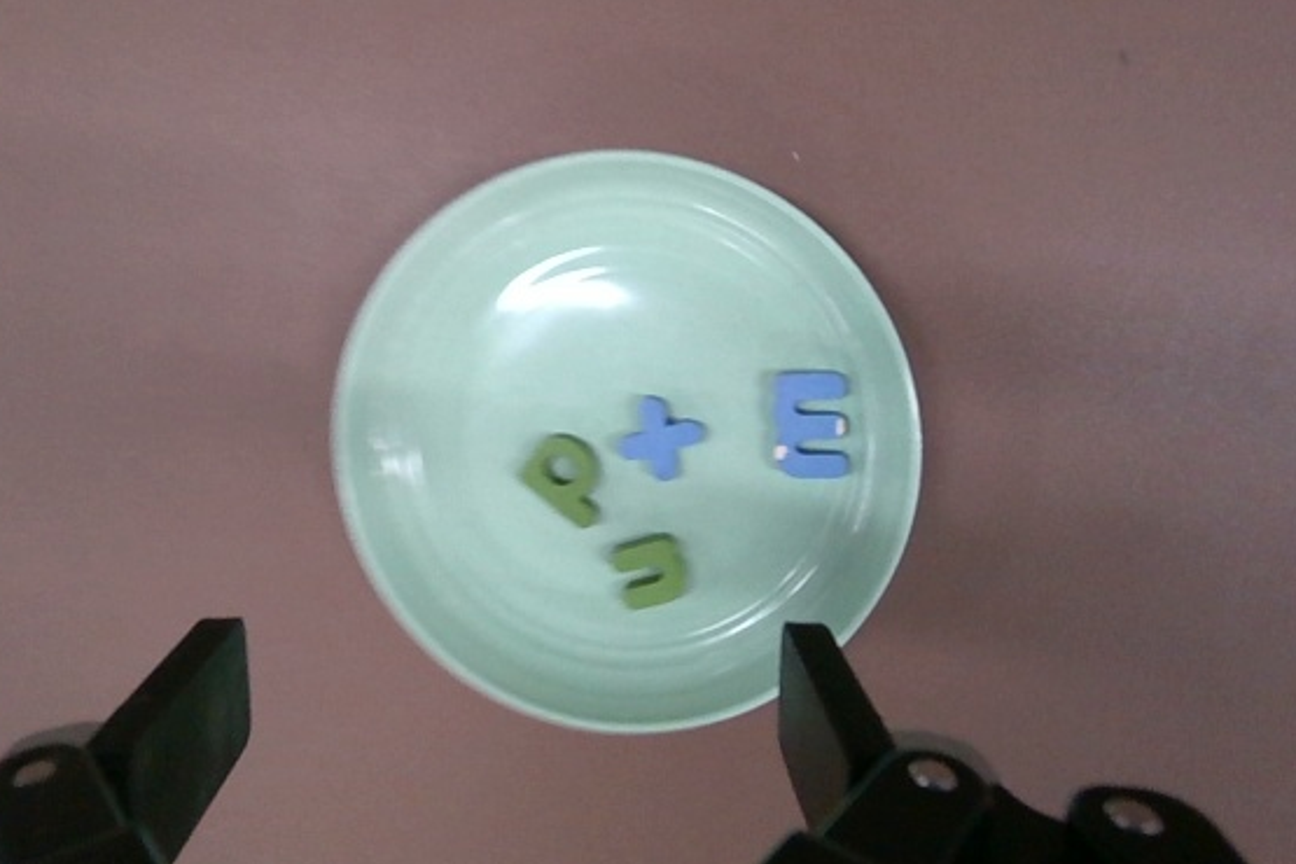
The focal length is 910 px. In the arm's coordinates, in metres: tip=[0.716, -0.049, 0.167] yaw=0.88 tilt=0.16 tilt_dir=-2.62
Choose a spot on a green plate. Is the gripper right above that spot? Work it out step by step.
Green plate: pixel (626, 426)
Where the gripper would land: (614, 486)
Error right in the image ~ 0.006 m
Error up in the image ~ 0.021 m
Image right, in the arm's axes = (cos(yaw), sin(yaw)) = (cos(0.88), sin(0.88)) = (0.637, 0.771)
Image up, in the arm's axes = (-sin(yaw), cos(yaw)) = (-0.771, 0.637)
Move = error right * image right + error up * image up = 0.006 * (0.637, 0.771) + 0.021 * (-0.771, 0.637) = (-0.012, 0.018) m
Target = tip + move = (0.716, -0.049) + (-0.012, 0.018) = (0.704, -0.031) m
Length of the move = sqrt((-0.012)**2 + 0.018**2) = 0.022 m
Lined up (within 0.02 m)? 0.022 >= 0.02, so no
